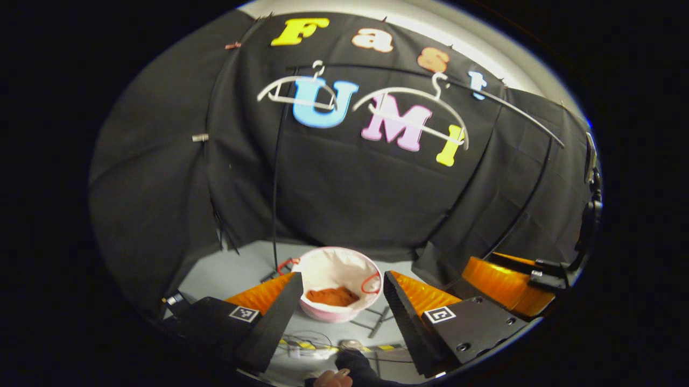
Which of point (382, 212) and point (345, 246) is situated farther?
point (345, 246)

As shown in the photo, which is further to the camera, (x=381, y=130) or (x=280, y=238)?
(x=280, y=238)

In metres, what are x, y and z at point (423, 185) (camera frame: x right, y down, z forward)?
(0.512, -0.074, 1.022)

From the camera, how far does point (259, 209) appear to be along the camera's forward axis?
109.4 cm

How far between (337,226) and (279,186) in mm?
490

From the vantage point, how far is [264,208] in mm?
1094

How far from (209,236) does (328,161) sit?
1.043 meters

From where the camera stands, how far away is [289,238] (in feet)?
4.138

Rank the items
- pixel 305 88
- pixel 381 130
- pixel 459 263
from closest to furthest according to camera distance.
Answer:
pixel 305 88
pixel 381 130
pixel 459 263

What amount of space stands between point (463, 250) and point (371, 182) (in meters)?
0.929

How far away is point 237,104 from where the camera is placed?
2.277ft

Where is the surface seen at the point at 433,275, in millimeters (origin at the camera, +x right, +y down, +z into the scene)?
(748, 764, 1166)

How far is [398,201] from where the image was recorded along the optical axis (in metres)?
1.074

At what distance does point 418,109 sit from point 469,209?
870 millimetres

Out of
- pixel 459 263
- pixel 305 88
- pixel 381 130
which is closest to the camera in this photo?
pixel 305 88

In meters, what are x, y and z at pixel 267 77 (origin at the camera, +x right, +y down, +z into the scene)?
(-0.406, -0.713, 0.636)

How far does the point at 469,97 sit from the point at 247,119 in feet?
4.364

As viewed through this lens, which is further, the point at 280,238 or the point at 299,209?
the point at 280,238

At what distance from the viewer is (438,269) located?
1157 mm

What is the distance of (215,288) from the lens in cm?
73.3

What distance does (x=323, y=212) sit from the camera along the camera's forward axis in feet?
3.636

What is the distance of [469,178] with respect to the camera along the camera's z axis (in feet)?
3.300

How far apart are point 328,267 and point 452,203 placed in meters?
1.014
